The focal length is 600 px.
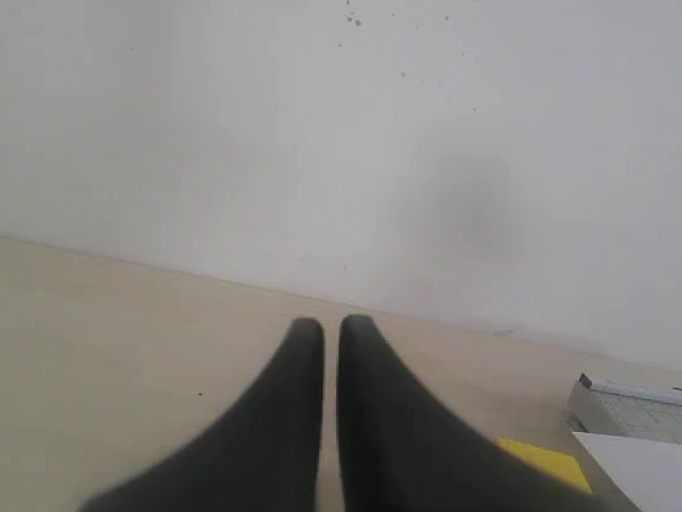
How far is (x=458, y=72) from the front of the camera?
0.634 m

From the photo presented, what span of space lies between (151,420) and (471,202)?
0.419 meters

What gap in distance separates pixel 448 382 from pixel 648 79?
38.7 cm

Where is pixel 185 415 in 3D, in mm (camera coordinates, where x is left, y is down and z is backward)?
(119, 121, -463)

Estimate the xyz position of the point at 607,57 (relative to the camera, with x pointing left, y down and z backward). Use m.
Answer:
(-0.282, -0.211, -0.632)

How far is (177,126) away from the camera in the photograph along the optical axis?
0.647 m

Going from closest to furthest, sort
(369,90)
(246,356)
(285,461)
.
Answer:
(285,461)
(246,356)
(369,90)

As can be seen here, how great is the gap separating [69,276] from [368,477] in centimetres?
60.6

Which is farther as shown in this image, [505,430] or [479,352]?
[479,352]

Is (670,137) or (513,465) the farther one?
(670,137)

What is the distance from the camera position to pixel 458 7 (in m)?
0.610

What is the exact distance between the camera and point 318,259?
0.710 meters

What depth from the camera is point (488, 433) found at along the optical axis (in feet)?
1.792

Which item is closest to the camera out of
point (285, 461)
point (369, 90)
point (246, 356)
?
point (285, 461)

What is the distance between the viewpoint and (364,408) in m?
0.087

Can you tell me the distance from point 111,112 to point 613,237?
588 millimetres

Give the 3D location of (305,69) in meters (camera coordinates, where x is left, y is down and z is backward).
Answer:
(0.038, -0.199, -0.627)

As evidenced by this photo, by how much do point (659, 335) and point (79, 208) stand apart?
719 millimetres

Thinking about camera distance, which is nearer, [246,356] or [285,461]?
[285,461]

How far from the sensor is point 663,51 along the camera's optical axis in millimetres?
630

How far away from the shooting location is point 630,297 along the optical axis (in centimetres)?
74.6

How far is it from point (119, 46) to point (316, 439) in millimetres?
638

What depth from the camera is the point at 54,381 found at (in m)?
0.460
